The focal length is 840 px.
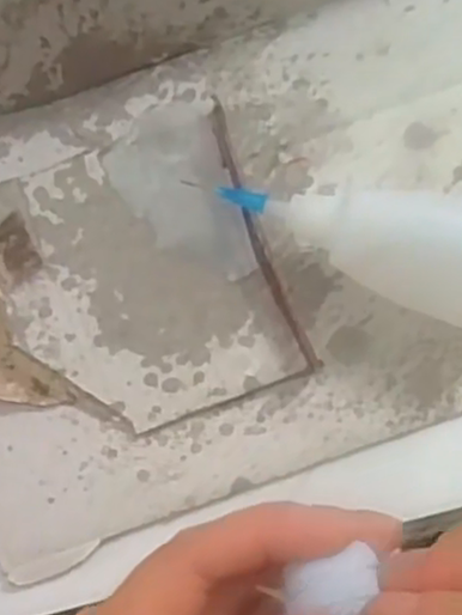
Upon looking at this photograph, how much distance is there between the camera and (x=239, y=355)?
292 mm

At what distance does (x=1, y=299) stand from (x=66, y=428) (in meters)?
0.051

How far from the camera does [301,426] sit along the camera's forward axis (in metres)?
0.293

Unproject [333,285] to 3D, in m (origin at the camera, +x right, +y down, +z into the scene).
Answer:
(0.036, -0.008, 0.300)

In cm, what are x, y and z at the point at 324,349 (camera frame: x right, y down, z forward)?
(3.3, 1.5, 29.7)

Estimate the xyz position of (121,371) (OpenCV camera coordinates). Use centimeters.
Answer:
(-3.8, 2.3, 29.2)

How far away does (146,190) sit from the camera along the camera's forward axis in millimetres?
301

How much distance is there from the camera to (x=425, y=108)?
1.015 feet

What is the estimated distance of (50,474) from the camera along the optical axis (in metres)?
0.289

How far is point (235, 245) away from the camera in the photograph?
0.297 m

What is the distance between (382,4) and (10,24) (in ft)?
0.437

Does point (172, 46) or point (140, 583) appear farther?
point (172, 46)

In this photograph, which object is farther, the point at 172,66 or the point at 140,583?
the point at 172,66

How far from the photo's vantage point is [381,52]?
1.018 ft

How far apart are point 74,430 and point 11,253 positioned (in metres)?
0.067

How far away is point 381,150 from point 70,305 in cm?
12.5

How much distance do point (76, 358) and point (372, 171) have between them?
0.411 ft

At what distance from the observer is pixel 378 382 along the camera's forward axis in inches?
11.62

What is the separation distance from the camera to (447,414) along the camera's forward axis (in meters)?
0.293

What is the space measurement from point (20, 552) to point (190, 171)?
147 millimetres

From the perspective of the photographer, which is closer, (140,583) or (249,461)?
(140,583)
